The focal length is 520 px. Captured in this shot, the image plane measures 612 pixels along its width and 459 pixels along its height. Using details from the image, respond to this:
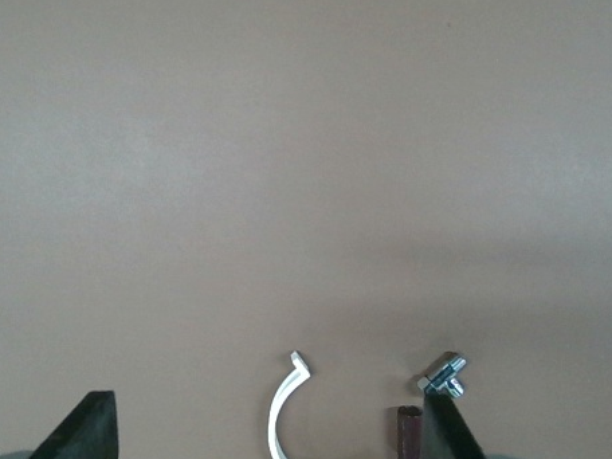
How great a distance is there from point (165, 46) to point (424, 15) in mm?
287

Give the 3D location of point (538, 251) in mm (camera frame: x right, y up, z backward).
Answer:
(264, -25, -589)

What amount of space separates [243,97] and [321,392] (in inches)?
13.46

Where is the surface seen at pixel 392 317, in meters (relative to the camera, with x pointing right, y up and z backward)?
(0.097, -0.099, -0.588)

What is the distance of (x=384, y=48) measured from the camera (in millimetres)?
572

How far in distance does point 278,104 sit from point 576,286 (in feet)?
1.297

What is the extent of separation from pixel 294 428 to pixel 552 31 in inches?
20.95

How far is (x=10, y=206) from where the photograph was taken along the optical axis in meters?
0.570

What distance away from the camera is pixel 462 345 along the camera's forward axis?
0.592 m

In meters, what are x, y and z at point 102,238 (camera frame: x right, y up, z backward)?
(-0.226, -0.010, -0.575)

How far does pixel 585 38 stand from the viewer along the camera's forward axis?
0.578m

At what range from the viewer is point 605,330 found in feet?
1.955

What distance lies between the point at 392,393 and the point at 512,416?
0.464 ft

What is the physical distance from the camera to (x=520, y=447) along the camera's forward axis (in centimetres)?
60.0

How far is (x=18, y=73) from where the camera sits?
563 mm

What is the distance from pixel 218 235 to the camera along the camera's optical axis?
0.578 metres

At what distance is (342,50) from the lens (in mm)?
571

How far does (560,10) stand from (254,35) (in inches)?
13.46
